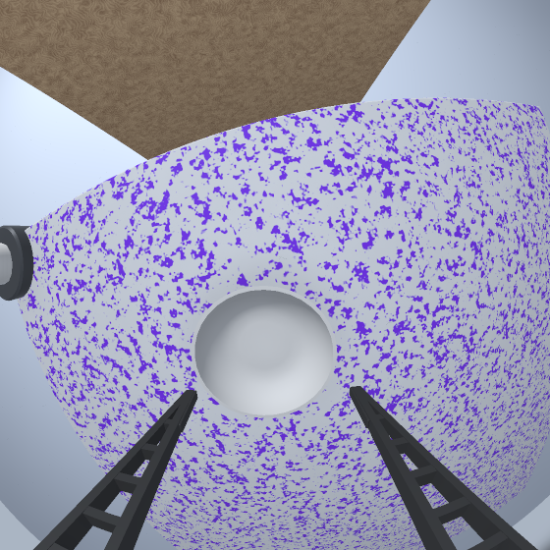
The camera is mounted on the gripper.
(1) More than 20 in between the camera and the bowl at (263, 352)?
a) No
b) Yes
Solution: a) No
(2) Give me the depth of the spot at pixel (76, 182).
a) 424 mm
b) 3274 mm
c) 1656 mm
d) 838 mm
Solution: d) 838 mm
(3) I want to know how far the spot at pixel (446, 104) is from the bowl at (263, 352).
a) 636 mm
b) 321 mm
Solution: b) 321 mm
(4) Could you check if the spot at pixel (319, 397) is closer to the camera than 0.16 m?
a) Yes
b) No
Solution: b) No
